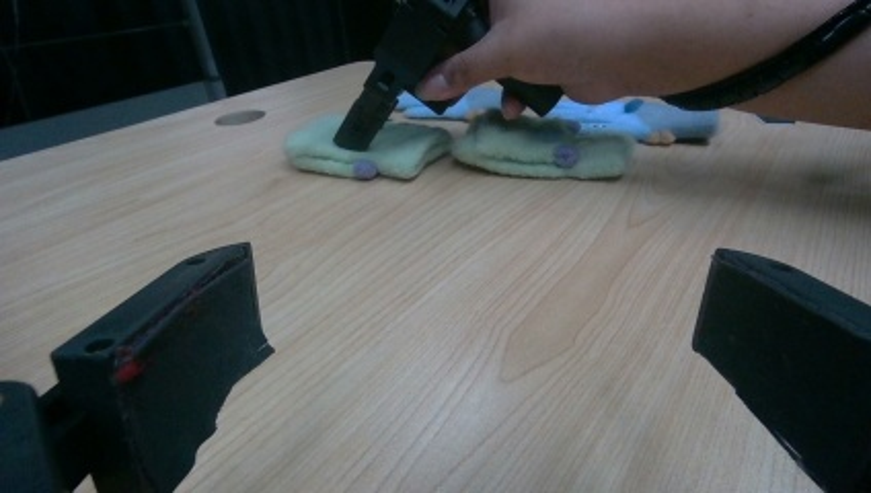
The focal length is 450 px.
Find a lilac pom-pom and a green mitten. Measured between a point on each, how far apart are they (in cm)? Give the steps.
Lilac pom-pom: at (364, 169), depth ≈ 30.3 cm
Green mitten: at (531, 148), depth ≈ 29.1 cm
Gap in the image plane ≈ 11.1 cm
Depth gap = 30.3 − 29.1 = 1.2 cm
Straight-line distance = √(gap in the image plane² + depth gap²) = √(11.1² + 1.2²) = 11.2 cm
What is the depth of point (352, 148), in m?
0.313
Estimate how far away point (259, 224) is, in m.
0.267
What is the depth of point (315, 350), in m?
0.179
